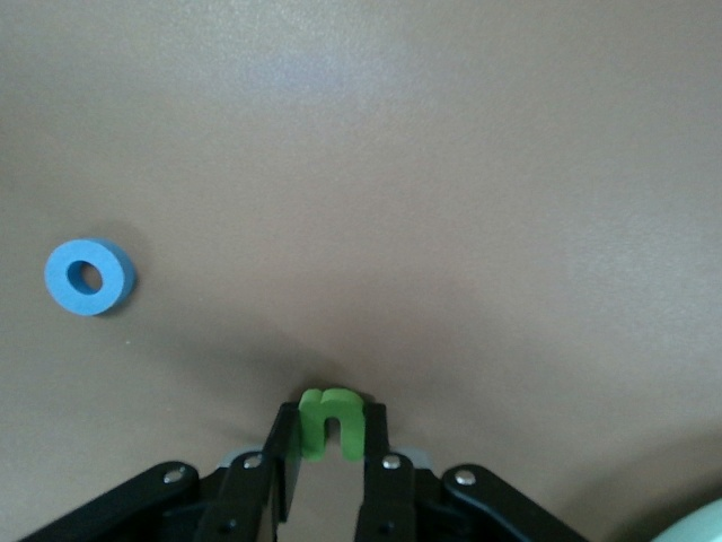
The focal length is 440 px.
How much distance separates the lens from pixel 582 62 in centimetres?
14.5

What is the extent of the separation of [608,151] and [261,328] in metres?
0.136

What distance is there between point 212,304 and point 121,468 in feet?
0.241

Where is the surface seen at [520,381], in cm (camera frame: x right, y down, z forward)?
(5.9, 4.1, 16.3)

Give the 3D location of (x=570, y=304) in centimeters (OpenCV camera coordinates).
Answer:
(7.5, 1.2, 15.9)

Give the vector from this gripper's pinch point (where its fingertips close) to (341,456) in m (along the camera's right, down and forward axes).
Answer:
(0.002, 0.010, 0.001)

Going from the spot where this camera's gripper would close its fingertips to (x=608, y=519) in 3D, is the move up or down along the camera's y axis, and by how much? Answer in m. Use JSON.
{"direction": "down", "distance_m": 0.039}

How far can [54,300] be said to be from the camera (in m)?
0.151

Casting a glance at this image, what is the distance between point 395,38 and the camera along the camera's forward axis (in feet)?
0.464

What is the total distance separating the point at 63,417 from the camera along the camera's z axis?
0.519 feet

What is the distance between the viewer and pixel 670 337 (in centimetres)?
16.2

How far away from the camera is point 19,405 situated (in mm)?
157

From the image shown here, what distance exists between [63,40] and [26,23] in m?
0.011

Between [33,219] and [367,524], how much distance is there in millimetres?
144

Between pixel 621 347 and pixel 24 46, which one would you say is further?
pixel 621 347

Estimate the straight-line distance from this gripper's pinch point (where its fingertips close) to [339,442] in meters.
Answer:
0.004

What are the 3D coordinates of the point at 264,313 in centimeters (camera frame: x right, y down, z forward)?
(-3.5, 1.4, 15.5)

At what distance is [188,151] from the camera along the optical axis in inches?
5.69

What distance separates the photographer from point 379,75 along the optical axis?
5.63 inches

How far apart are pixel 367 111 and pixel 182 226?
74 millimetres

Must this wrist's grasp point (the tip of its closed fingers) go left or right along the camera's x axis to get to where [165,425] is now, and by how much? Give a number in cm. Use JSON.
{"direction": "left", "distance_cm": 6.3}

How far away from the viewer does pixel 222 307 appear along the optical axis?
0.154m

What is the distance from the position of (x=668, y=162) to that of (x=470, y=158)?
70 mm
